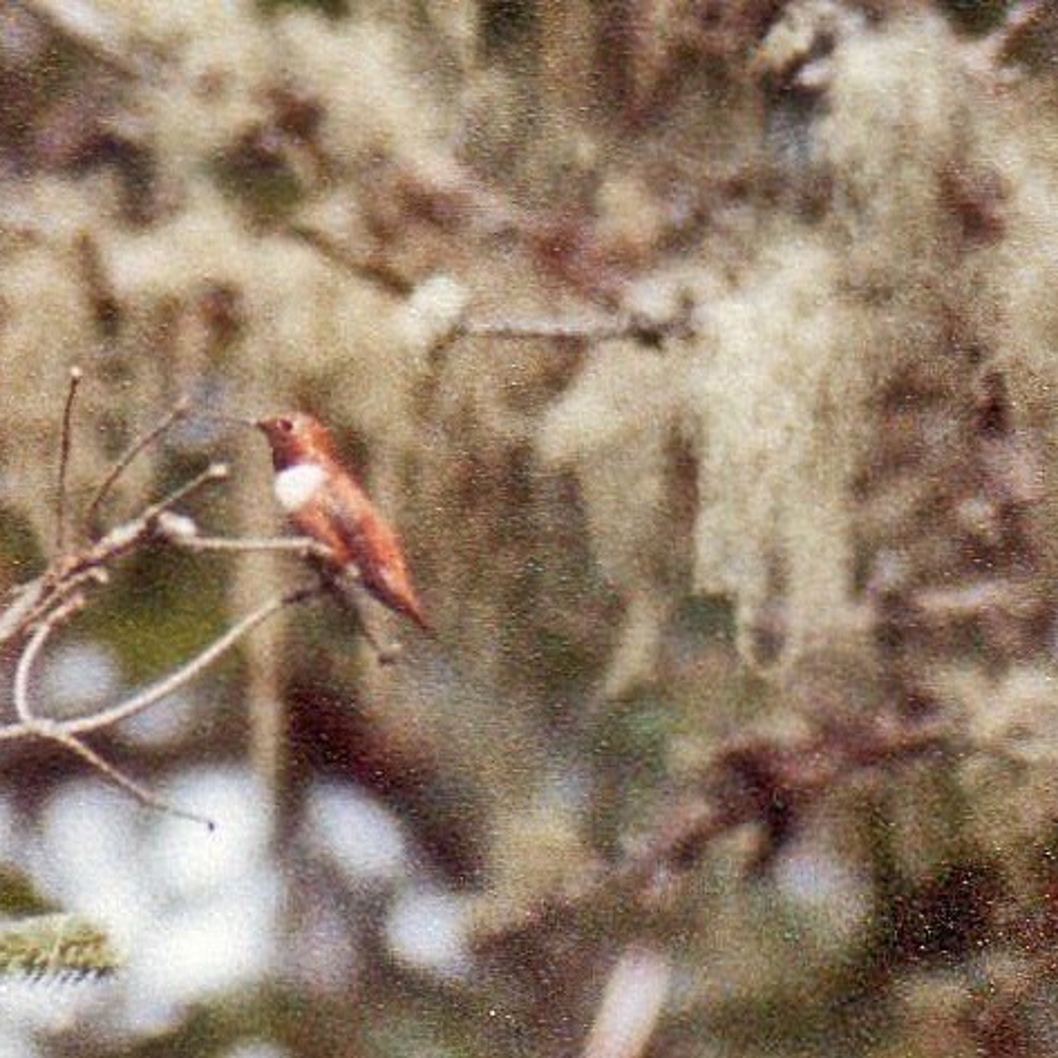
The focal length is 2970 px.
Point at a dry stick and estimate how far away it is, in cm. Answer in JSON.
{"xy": [112, 712], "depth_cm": 82.3}
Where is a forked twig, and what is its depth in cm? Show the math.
Pixel: (121, 777)
Opposite edges: (41, 728), (213, 830)
Apparent size = sqrt((213 - 41)^2 + (830 - 728)^2) = 200 px
True size: about 5.6 cm
Distance from the camera = focal length * true size / apparent size = 2970 * 5.6 / 200 = 83.2 cm
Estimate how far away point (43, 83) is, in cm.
84.2
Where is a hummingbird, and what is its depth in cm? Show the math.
Pixel: (336, 511)
Opposite edges: (269, 417), (421, 627)
Apparent size = sqrt((421 - 269)^2 + (627 - 417)^2) = 259 px
True size: about 7.4 cm
Distance from the camera = focal length * true size / apparent size = 2970 * 7.4 / 259 = 84.9 cm
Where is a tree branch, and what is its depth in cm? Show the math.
Pixel: (65, 457)
Opposite edges: (57, 549), (74, 367)
Apparent size = sqrt((74 - 57)^2 + (549 - 367)^2) = 183 px
True size: about 5.2 cm
Distance from the camera = focal length * true size / apparent size = 2970 * 5.2 / 183 = 84.4 cm
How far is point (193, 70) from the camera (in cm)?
84.9
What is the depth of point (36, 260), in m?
0.85
